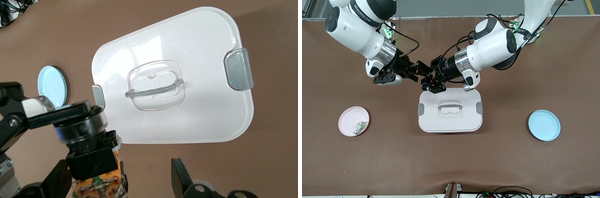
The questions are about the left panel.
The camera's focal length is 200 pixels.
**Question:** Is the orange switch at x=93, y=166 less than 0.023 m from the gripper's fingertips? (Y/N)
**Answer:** N

